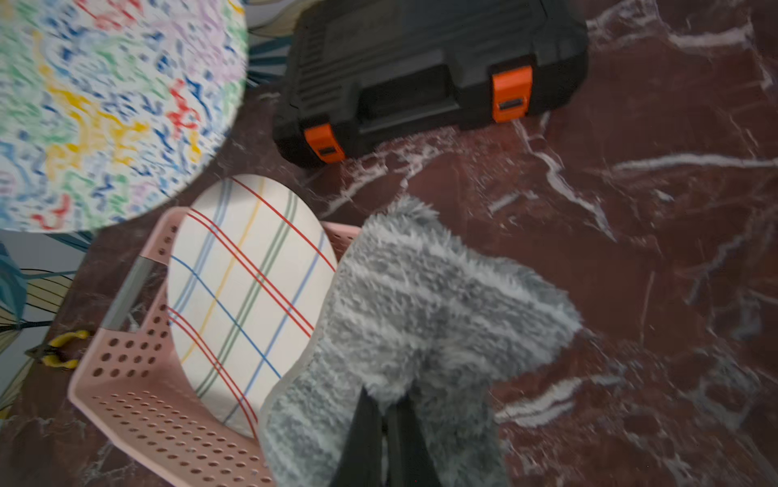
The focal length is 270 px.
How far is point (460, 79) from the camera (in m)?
0.29
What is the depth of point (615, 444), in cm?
19.8
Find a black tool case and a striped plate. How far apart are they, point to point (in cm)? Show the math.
Black tool case: pixel (395, 68), depth: about 32.3 cm
Striped plate: pixel (252, 262), depth: about 29.2 cm
Offset in the image plane: about 26.2 cm
Depth offset = 32.3 - 29.2 = 3.1 cm
Straight-line distance = sqrt(offset in the image plane^2 + depth offset^2) = sqrt(26.2^2 + 3.1^2) = 26.4 cm
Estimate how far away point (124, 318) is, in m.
0.32
